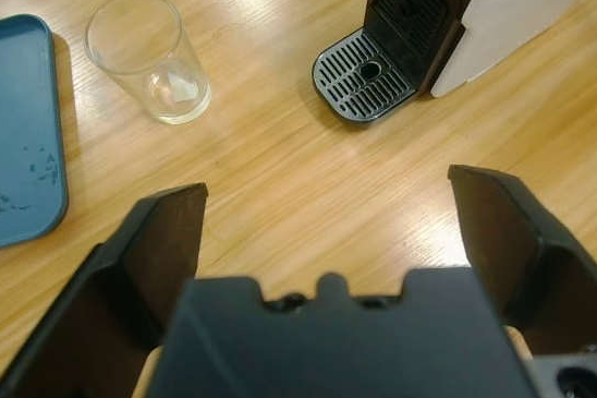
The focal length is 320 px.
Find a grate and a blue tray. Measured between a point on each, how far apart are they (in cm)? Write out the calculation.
Grate: pixel (357, 81), depth ≈ 29.9 cm
Blue tray: pixel (16, 181), depth ≈ 29.2 cm
Gap in the image plane ≈ 32.7 cm
Depth gap = 29.9 − 29.2 = 0.7 cm
Total distance = √(gap in the image plane² + depth gap²) = √(32.7² + 0.7²) = 32.7 cm
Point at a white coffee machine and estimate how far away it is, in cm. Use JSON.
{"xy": [445, 17], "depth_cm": 21.9}
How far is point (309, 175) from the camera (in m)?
0.301
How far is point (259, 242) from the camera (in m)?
0.287
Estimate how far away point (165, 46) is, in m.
0.315
